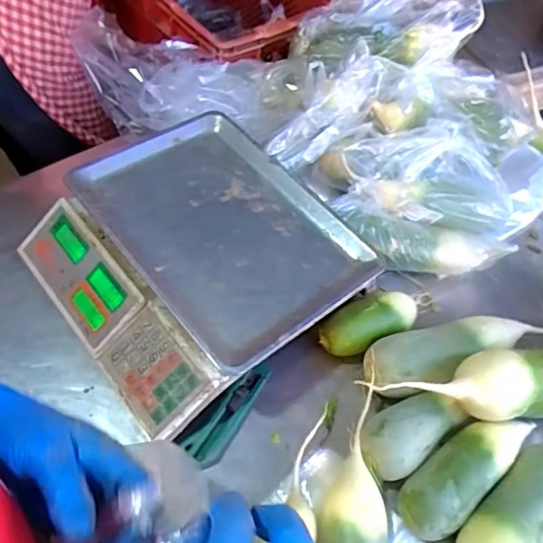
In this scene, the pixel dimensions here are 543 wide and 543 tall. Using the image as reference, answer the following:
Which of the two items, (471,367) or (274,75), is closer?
(471,367)

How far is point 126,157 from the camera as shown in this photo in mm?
674

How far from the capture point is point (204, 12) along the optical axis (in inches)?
49.99

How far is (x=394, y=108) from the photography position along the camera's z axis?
0.775m

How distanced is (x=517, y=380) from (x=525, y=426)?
7.2 centimetres

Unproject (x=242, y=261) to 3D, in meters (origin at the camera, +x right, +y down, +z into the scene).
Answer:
(-0.034, -0.012, 0.612)

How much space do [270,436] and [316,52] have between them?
1.883ft

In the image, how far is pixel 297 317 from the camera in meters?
0.564

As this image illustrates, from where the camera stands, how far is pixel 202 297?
22.87 inches

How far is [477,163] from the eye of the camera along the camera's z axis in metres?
0.736

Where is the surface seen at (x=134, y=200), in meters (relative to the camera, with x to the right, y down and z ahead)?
(-0.170, -0.088, 0.648)

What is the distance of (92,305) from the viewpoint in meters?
0.605

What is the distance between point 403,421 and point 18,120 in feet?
2.511

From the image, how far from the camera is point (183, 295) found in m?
0.578

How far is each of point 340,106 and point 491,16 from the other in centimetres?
46.2

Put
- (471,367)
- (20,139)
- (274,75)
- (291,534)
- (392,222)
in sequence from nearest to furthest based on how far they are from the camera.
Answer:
(291,534) < (471,367) < (392,222) < (274,75) < (20,139)

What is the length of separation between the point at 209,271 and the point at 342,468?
25.5 cm

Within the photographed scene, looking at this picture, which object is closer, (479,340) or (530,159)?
(479,340)

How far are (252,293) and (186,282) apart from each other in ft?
0.245

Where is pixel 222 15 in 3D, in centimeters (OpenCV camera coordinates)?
(-11.6, -60.5, 123.7)

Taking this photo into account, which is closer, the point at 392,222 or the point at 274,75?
the point at 392,222

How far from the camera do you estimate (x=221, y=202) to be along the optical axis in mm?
665

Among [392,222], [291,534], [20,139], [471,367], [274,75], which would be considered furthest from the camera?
[20,139]
